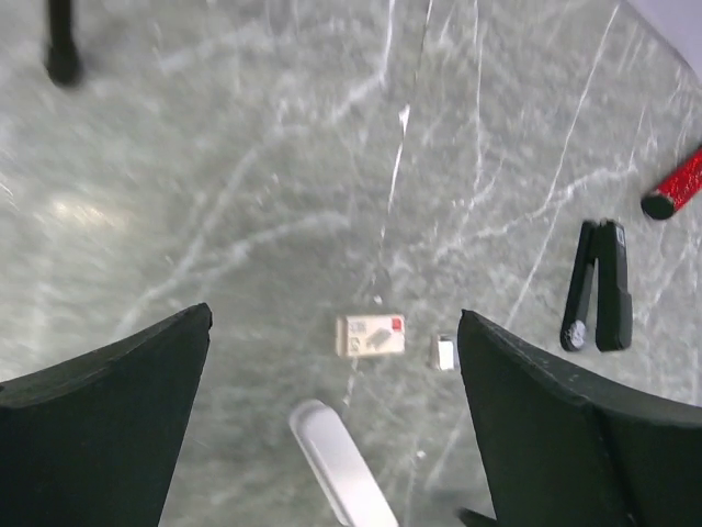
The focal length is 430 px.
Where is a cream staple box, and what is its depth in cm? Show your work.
Pixel: (364, 335)
Edges: (336, 336), (403, 334)
Size in the image = sqrt((403 - 336)^2 + (336 - 334)^2) = 67 px
Real size ≈ 5.5 cm
Distance from the camera = focal length * real size / size in the image = 430 * 5.5 / 67 = 35.3 cm
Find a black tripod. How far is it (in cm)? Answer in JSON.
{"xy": [64, 68], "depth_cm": 24.4}
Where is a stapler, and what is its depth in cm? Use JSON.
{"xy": [603, 242], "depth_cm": 46.9}
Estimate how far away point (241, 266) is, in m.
0.304
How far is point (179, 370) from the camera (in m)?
0.123
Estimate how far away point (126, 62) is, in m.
0.272
